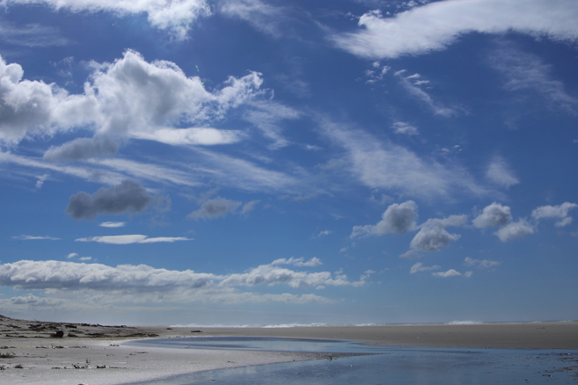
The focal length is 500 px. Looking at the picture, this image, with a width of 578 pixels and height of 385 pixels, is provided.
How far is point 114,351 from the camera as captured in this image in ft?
128

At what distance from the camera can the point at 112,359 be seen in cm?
3183

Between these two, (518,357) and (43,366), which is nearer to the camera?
(43,366)

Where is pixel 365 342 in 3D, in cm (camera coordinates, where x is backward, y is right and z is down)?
(-5830, 822, 1661)

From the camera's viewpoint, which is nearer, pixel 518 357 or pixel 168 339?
pixel 518 357

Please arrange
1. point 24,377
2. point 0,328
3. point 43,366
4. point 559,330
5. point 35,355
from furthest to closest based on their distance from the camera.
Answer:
point 559,330
point 0,328
point 35,355
point 43,366
point 24,377

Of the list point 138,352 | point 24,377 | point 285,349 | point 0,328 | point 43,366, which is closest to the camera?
point 24,377

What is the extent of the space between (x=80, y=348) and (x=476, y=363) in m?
29.0

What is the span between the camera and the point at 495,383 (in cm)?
2371

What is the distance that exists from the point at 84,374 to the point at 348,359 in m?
18.8

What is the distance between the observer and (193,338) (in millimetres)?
69466

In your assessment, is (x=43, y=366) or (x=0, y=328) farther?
(x=0, y=328)

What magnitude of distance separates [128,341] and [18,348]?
20.4m

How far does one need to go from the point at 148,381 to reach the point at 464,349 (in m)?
30.9

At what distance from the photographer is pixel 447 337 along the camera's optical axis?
64.9 metres

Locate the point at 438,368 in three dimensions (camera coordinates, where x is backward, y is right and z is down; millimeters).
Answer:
(-29756, 8171, 9782)

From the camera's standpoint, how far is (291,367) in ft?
100

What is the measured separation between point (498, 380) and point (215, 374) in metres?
13.5

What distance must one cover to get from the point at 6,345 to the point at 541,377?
37063 millimetres

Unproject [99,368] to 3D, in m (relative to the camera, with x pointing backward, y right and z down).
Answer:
(-26.56, -10.16, 9.42)

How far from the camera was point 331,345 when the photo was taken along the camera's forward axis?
5296 centimetres

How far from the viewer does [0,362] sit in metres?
27.0

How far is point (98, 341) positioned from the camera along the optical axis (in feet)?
170
